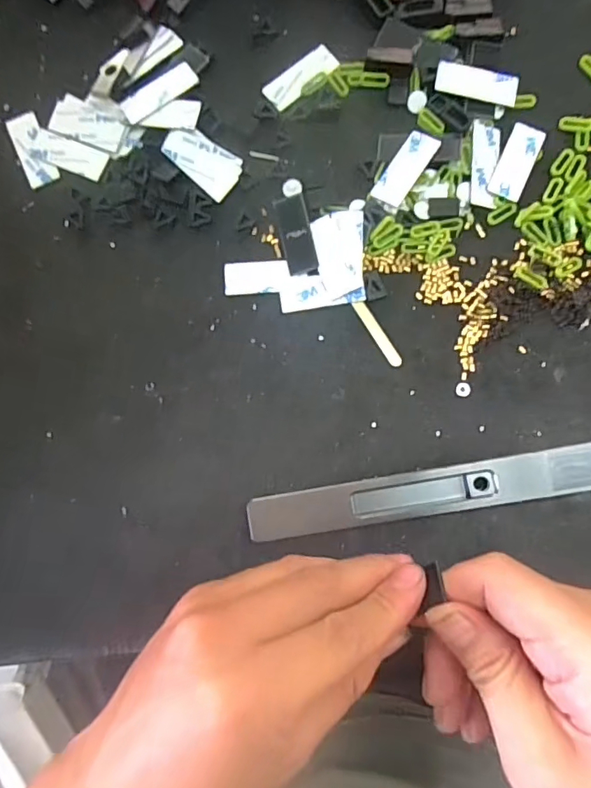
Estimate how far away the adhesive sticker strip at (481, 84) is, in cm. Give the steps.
Edge pixels: (436, 75), (517, 93)
Real size ≈ 5.2 cm
Apparent size = √((517 - 436)² + (93 - 75)²) = 83 px
Focal length ≈ 500 px
Depth = focal length · real size / apparent size = 500 · 5.2 / 83 = 31.3 cm
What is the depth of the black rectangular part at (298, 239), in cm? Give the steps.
Edge pixels: (287, 196), (304, 274)
Real size ≈ 4.9 cm
Apparent size = √((304 - 287)² + (274 - 196)²) = 80 px
Depth = focal length · real size / apparent size = 500 · 4.9 / 80 = 30.6 cm
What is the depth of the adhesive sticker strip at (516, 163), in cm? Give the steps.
Edge pixels: (532, 127), (501, 198)
Real size ≈ 4.7 cm
Apparent size = √((532 - 501)² + (198 - 127)²) = 77 px
Depth = focal length · real size / apparent size = 500 · 4.7 / 77 = 30.5 cm
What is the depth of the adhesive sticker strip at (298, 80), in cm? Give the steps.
Edge pixels: (269, 102), (331, 52)
Real size ≈ 5.1 cm
Apparent size = √((331 - 269)² + (102 - 52)²) = 80 px
Depth = focal length · real size / apparent size = 500 · 5.1 / 80 = 31.9 cm
